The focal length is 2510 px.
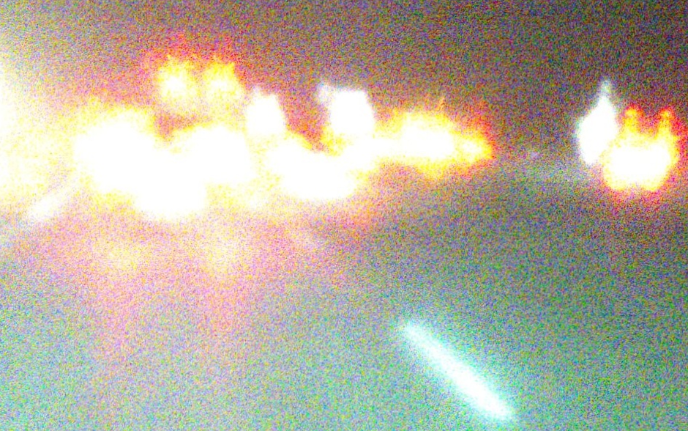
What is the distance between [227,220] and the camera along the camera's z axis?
102ft

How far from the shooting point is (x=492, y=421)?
515 inches

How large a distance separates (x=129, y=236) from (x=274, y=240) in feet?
5.97

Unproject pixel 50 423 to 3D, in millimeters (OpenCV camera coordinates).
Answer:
(-1489, 1046, 12679)

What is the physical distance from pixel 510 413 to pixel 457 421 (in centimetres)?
66

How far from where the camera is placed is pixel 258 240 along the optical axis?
3148 cm

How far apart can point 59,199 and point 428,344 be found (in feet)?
45.3

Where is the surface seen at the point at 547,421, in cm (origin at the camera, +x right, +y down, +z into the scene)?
(106, 107, 1315)

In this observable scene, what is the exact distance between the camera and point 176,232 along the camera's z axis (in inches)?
1226

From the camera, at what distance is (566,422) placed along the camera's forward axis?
13.1m

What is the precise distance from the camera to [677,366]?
15.8 metres

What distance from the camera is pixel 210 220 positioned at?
3117 cm

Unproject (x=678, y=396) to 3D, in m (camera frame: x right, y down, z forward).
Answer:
(1.84, 0.99, 13.98)

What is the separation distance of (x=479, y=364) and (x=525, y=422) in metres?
2.50

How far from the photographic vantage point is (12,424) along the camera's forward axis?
12554mm

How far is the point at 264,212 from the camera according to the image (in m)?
31.4
